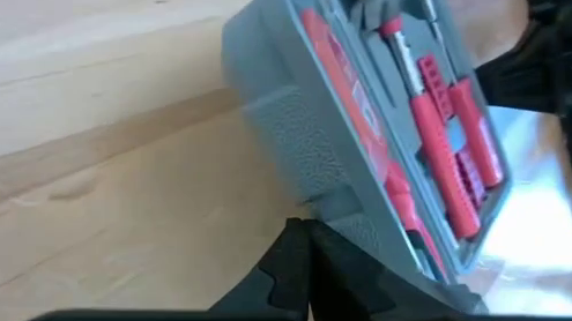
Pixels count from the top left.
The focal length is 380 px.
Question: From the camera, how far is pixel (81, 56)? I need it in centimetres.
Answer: ~13.8 cm.

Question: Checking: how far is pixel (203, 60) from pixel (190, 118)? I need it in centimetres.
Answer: ~3.0 cm.

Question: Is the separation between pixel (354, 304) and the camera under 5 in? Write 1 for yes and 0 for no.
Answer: 1

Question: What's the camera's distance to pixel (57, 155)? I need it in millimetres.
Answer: ~128 mm.

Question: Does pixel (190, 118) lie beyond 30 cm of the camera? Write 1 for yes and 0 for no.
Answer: 0

